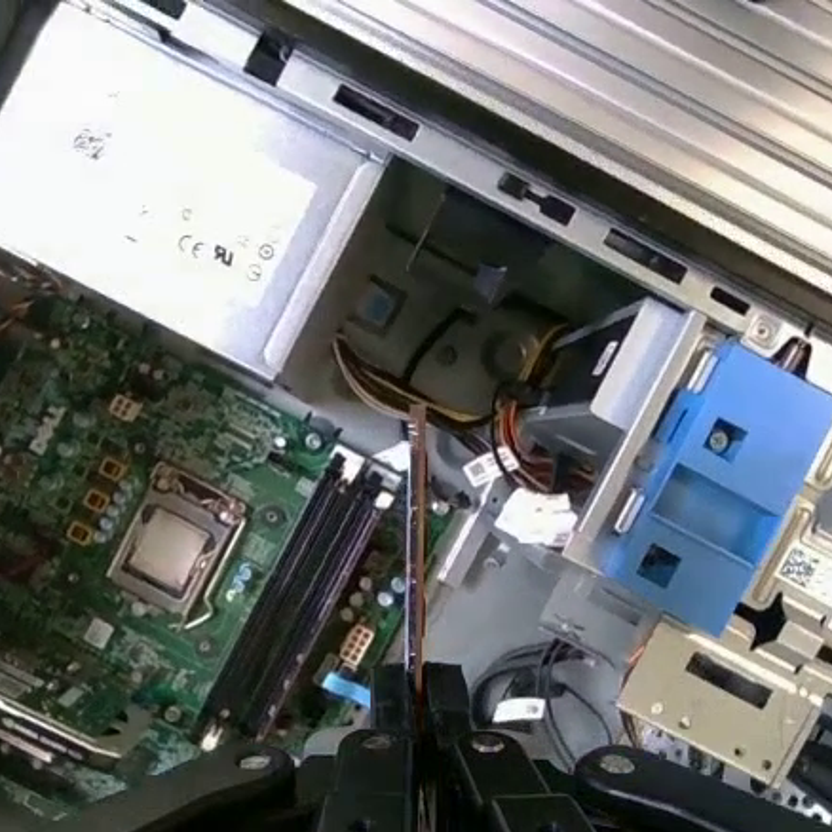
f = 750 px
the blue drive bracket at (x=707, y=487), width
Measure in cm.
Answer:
4.6 cm.
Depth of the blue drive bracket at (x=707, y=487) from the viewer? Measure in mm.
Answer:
233 mm.
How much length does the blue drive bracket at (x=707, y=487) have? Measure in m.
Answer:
0.082 m.
